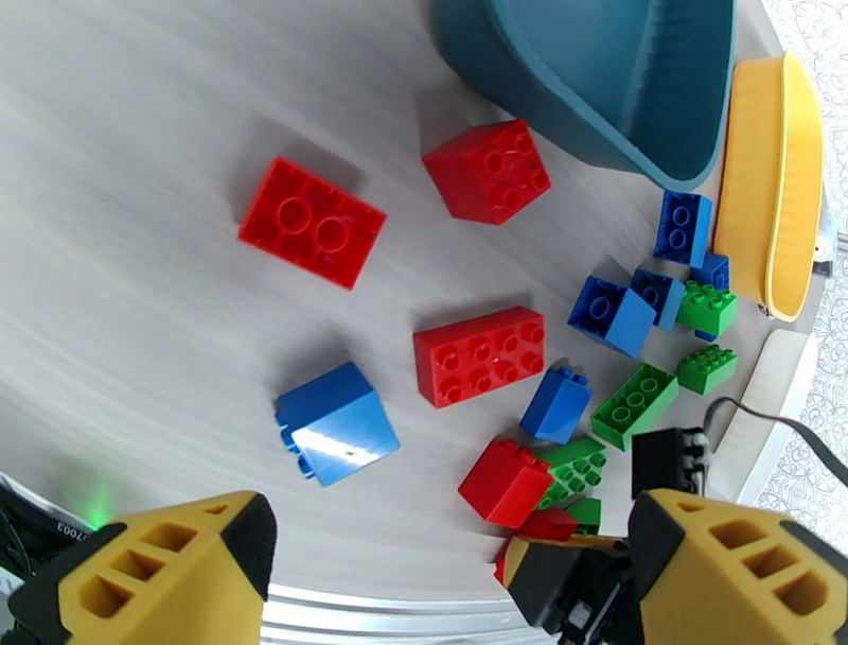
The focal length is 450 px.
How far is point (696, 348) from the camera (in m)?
0.351
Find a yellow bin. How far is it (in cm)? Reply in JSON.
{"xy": [770, 205], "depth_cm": 25.7}
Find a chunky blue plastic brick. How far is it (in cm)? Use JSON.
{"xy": [337, 431], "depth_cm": 16.9}
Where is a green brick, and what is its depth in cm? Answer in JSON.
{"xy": [640, 401], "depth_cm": 29.0}
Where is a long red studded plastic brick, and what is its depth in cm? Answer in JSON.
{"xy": [466, 359], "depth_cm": 20.4}
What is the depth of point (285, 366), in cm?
18.4
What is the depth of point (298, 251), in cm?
15.5
